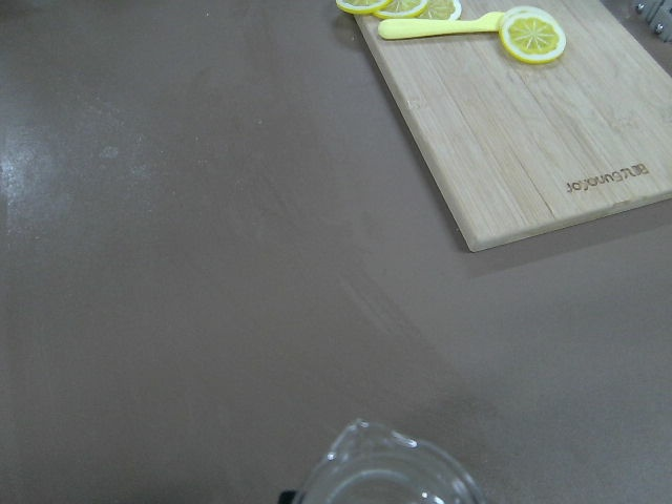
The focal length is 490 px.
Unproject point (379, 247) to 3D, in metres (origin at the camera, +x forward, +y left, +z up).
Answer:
(0.367, -0.032, 0.002)

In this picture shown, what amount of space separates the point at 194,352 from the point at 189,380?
0.063 ft

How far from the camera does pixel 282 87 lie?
0.455 meters

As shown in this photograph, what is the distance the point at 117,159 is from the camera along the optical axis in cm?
41.3

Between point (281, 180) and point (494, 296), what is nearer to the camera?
point (494, 296)

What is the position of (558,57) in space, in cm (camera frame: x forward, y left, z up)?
(44.6, -20.3, 17.8)

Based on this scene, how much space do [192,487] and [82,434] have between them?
79mm

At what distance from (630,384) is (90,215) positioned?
40.8 cm

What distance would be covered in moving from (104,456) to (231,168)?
23.0cm

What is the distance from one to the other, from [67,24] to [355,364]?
46.7 centimetres

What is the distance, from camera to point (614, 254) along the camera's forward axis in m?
0.362

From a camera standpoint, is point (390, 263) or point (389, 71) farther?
point (389, 71)

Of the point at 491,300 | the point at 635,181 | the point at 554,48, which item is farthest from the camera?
the point at 554,48

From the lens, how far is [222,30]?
49.9 centimetres

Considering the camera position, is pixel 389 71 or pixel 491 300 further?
pixel 389 71

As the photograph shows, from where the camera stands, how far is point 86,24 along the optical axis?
1.659 ft

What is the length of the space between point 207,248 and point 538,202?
0.828 feet

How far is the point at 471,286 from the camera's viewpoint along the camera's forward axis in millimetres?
350

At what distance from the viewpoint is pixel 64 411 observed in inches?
12.16

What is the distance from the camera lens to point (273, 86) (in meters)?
0.456

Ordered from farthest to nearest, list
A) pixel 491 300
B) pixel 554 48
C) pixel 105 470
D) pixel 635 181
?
pixel 554 48, pixel 635 181, pixel 491 300, pixel 105 470

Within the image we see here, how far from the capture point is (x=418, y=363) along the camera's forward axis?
322 millimetres

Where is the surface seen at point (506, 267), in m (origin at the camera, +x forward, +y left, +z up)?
(0.358, -0.125, -0.012)
